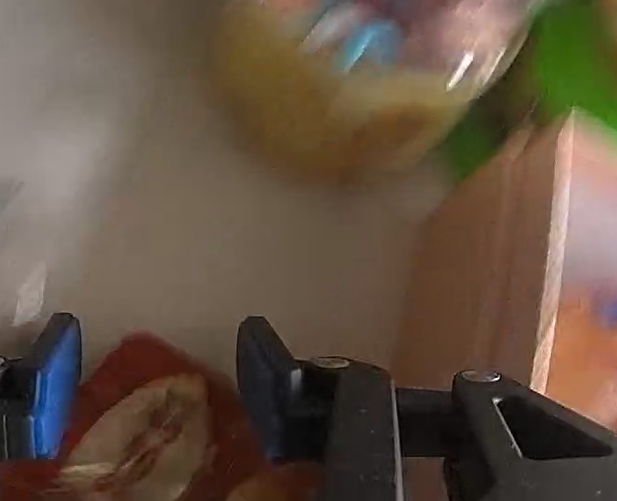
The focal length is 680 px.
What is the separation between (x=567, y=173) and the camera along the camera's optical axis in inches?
5.81

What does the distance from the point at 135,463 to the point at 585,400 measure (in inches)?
4.37

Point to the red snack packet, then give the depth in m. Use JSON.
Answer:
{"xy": [148, 445], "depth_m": 0.147}

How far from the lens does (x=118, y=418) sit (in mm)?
148

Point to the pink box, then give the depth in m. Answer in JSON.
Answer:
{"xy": [548, 246], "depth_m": 0.141}

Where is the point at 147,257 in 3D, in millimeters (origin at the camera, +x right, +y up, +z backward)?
(-42, -2, -176)

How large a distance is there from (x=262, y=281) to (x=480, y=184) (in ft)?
0.216

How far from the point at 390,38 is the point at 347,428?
10.5cm

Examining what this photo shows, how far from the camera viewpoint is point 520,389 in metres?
0.093

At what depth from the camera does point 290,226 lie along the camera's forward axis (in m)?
0.196

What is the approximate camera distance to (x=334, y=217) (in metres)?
0.202

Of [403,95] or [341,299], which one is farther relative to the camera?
[341,299]

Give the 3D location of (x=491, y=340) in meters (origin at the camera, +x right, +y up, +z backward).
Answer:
(0.041, -0.020, -0.147)

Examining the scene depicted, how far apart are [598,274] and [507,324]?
6.3 cm

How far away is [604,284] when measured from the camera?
7.58 inches

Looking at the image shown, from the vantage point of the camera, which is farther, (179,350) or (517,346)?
(179,350)

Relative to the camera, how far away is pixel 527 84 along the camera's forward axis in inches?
7.32

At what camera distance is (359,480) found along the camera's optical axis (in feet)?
0.232

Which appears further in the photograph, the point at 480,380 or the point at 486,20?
the point at 486,20
